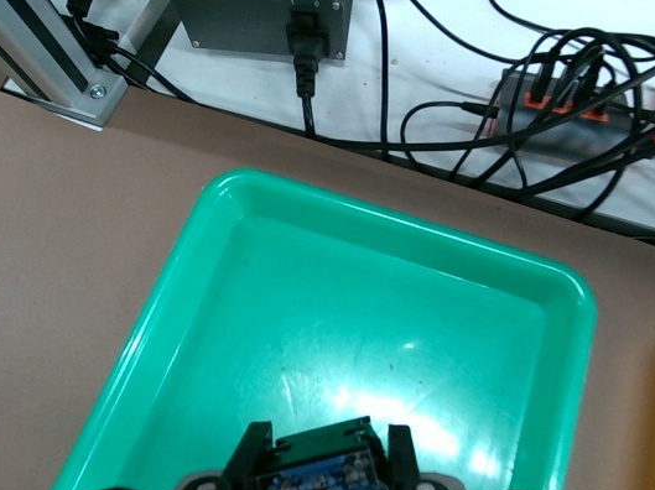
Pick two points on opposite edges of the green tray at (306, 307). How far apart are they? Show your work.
Physical size ≈ 26.5 cm
Edge pixels: (126, 346), (592, 334)
Apparent size = √((592 − 126)² + (346 − 334)²) = 466 px
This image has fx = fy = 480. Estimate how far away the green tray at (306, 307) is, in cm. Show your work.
Distance from the camera = focal length × physical size / apparent size = 480 × 26.5 / 466 = 27.3 cm
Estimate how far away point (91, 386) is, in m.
0.29
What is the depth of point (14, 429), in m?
0.28
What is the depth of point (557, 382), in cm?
27.2
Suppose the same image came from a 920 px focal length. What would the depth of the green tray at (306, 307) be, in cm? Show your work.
Distance from the camera = focal length × physical size / apparent size = 920 × 26.5 / 466 = 52.3 cm
